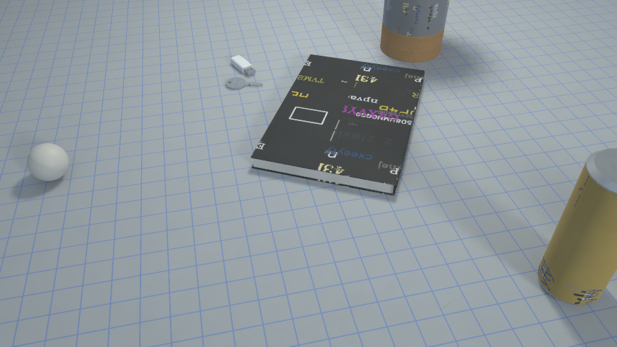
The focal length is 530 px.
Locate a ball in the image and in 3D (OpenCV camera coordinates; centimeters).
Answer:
[47, 162], at (-26.6, -1.2, 54.5)

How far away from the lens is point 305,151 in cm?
58.1

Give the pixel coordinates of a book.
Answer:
(343, 124)

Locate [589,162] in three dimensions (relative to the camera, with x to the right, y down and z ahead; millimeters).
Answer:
(204, -8, 389)

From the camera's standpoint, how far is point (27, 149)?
2.006 ft

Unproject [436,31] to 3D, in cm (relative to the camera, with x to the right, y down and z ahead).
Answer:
(17.5, -19.4, 72.9)

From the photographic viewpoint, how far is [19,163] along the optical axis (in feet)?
1.944

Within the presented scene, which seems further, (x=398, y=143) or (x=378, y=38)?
(x=378, y=38)

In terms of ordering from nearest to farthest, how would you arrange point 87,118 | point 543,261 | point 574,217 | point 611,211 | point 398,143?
point 611,211, point 574,217, point 543,261, point 398,143, point 87,118

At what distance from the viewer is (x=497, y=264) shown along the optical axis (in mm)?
485

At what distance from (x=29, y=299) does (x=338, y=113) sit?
0.373 metres

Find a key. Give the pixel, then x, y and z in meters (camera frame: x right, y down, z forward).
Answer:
[239,83], at (-0.091, -0.119, 0.707)

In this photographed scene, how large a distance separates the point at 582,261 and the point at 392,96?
0.314 m

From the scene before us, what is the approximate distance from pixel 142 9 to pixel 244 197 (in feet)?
1.607

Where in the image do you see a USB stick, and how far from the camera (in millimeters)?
(242, 65), 729 millimeters

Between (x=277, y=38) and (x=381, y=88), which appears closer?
(x=381, y=88)

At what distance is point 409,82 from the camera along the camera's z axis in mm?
683

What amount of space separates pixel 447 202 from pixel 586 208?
0.542 feet

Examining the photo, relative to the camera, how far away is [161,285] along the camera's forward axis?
1.539 feet

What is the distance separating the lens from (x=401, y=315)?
1.460 feet

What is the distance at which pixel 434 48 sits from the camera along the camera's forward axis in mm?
746
